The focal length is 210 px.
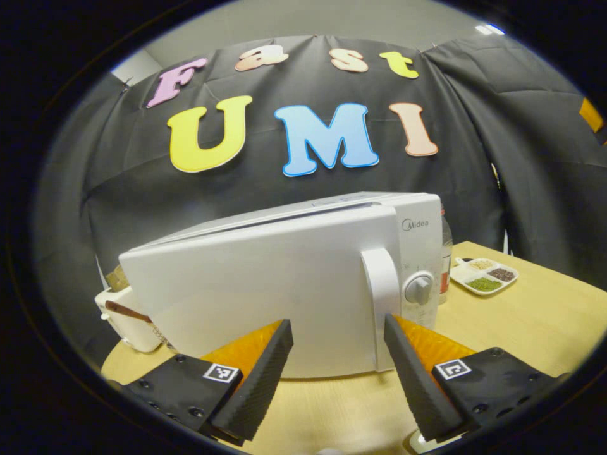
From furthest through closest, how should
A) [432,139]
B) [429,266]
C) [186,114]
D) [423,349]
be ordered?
[432,139] > [186,114] > [429,266] > [423,349]

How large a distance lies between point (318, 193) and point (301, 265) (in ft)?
1.798

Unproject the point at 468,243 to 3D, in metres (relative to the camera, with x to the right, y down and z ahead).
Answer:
(0.632, 0.070, 0.591)

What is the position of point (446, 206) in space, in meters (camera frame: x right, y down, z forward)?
(0.591, -0.102, 0.691)

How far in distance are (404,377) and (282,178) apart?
67.1cm

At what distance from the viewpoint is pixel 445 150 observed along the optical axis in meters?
0.677

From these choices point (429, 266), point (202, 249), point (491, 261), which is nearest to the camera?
point (202, 249)

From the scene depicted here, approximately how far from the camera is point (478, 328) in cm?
22.0

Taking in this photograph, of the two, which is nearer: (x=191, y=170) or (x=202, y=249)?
(x=202, y=249)

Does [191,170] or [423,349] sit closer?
[423,349]

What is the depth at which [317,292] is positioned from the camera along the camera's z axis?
6.53 inches

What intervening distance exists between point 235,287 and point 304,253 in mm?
75

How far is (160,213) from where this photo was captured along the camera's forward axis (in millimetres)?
595

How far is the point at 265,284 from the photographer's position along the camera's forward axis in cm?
16.8

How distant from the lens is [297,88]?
2.121 feet

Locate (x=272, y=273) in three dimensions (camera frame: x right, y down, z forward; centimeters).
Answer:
(-2.7, 4.3, 16.5)

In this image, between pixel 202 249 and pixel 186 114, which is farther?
pixel 186 114

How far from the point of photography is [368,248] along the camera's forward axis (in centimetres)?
15.5

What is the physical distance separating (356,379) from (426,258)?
0.745 ft

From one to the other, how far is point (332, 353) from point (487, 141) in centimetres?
113.5

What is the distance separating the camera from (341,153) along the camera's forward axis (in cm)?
67.9

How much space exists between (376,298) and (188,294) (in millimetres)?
184

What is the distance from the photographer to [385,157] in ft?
2.243
